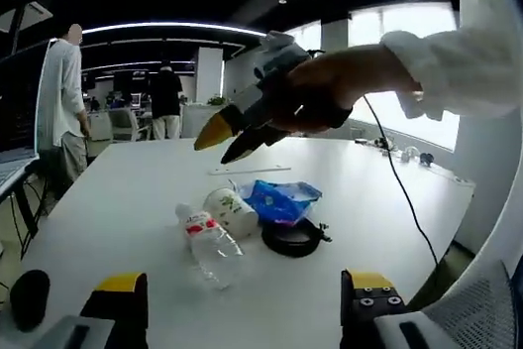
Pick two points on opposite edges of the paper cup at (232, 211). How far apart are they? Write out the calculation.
Actual span ≈ 10.4 cm
Endpoints: (211, 192), (254, 232)
Apparent span = √((254 - 211)² + (232 - 192)²) = 59 px
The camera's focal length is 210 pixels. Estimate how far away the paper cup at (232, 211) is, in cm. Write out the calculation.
Depth = focal length · actual span / apparent span = 210 · 10.4 / 59 = 37.0 cm
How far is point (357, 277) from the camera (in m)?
0.091
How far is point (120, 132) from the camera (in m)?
2.473
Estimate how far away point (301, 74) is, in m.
0.209
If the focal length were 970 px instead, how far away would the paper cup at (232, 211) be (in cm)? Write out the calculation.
Depth = focal length · actual span / apparent span = 970 · 10.4 / 59 = 171.0 cm
